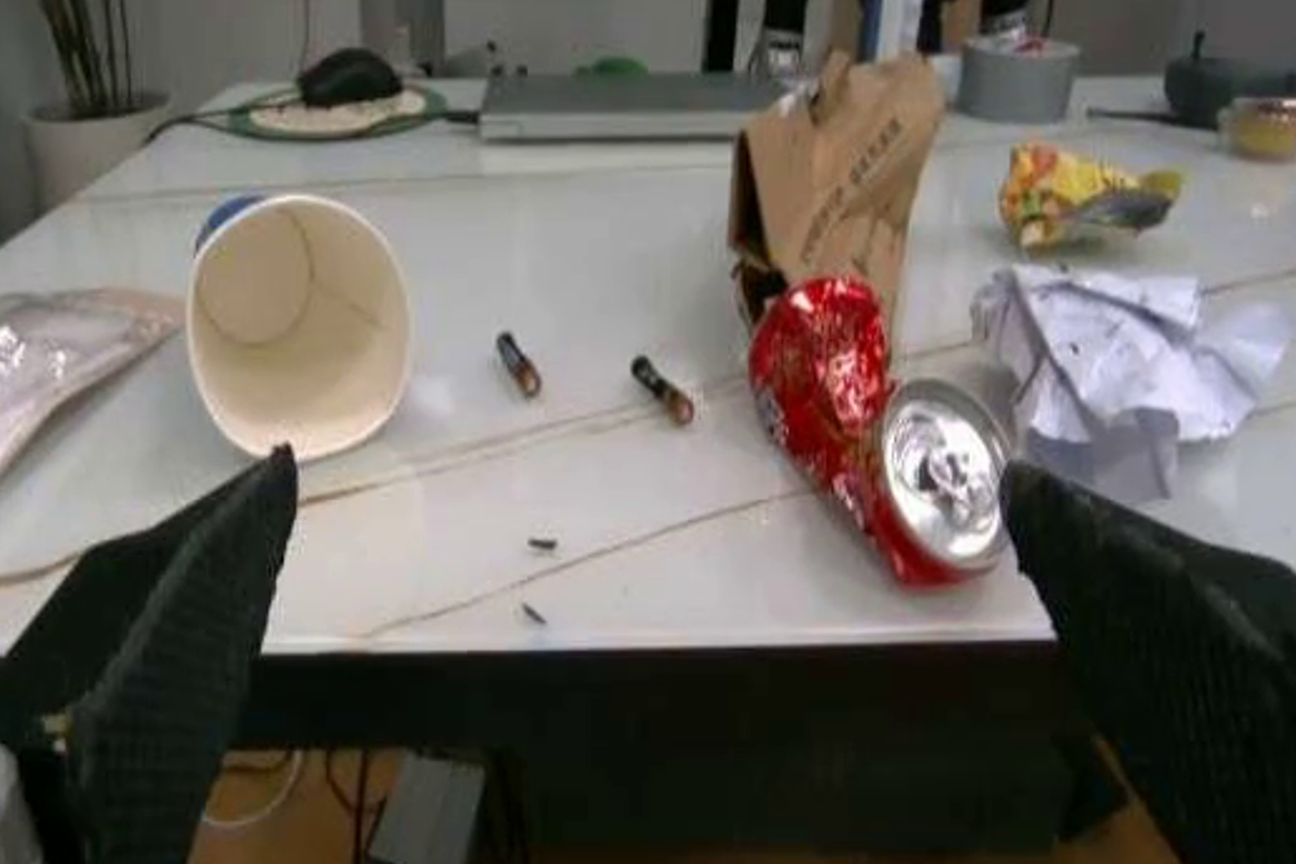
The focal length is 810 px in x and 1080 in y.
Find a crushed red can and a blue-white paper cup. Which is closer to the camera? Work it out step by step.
Crushed red can: pixel (882, 425), depth ≈ 28.0 cm
Blue-white paper cup: pixel (297, 322), depth ≈ 35.8 cm
Compare the depths: 28.0 < 35.8
Answer: crushed red can
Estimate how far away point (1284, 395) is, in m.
0.382
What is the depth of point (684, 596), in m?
0.279
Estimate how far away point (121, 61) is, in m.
2.318
